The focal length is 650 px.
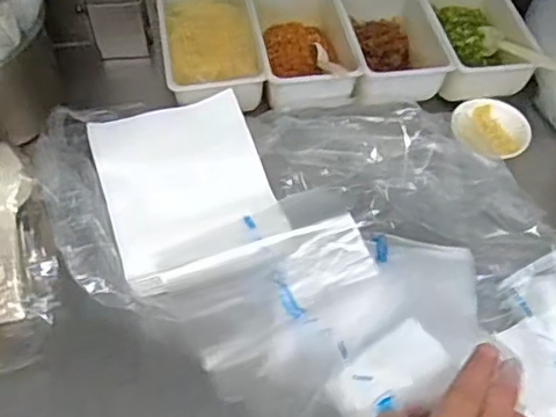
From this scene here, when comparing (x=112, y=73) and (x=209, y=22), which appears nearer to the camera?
(x=209, y=22)

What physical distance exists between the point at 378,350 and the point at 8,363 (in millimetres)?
272

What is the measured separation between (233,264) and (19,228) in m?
0.180

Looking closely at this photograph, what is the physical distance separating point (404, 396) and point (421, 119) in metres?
0.303

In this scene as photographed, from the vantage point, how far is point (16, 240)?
0.531 metres

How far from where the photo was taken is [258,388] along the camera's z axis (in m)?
0.462

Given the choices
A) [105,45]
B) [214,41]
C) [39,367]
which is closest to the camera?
[39,367]

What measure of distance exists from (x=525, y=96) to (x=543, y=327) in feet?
0.886

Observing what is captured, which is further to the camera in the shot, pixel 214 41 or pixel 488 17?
pixel 488 17

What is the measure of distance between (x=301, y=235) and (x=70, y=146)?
20.9 centimetres

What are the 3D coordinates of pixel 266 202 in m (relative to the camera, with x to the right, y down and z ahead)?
(-0.009, -0.005, 0.532)

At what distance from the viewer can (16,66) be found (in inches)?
22.57

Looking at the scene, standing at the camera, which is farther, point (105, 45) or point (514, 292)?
point (105, 45)

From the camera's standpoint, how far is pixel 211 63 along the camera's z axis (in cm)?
58.5

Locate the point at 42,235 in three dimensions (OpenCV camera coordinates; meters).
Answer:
(-0.191, 0.022, 0.535)

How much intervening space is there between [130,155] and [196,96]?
0.081 metres

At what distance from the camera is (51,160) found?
54.4 centimetres

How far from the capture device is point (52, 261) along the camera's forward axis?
0.529 metres

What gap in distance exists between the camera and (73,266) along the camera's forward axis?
52.0 centimetres

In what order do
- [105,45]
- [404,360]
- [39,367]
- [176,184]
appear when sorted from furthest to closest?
[105,45], [176,184], [39,367], [404,360]

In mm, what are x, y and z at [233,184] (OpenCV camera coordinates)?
(-37, -20, 543)

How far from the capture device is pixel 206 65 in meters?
0.583

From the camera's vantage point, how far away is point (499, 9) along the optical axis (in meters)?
0.649
